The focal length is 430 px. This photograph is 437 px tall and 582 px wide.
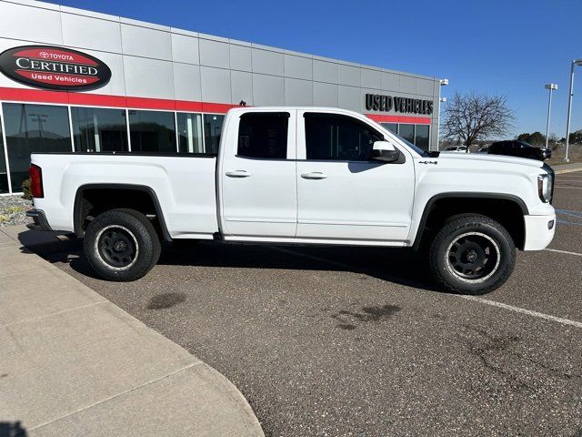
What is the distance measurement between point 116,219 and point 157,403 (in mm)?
2920

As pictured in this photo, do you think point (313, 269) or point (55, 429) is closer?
point (55, 429)

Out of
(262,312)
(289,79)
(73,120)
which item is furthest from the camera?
(289,79)

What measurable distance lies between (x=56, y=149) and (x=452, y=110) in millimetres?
43807

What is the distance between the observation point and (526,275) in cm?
531

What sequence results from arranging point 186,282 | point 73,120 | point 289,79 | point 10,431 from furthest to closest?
point 289,79 > point 73,120 > point 186,282 > point 10,431

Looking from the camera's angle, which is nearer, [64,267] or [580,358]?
[580,358]

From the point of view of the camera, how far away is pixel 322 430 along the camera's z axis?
8.15 feet

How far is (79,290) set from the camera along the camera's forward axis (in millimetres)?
4672

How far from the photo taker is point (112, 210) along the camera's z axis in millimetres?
5145

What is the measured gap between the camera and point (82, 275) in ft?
18.1

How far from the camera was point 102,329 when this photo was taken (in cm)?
370

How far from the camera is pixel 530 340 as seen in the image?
3564 millimetres

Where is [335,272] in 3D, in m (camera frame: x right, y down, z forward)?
(0.56, 0.69, 5.51)

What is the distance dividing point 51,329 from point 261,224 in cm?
224

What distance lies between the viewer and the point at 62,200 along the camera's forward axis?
5051 mm

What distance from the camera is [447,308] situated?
4.31 meters

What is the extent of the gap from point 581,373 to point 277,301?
8.60 ft

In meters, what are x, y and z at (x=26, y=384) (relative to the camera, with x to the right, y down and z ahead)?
(-1.74, 1.10, 2.86)

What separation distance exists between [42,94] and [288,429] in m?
14.1

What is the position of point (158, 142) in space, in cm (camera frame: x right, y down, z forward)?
(-490, -281, 1605)

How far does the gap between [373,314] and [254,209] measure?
1.71 m

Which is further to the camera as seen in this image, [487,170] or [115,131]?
[115,131]
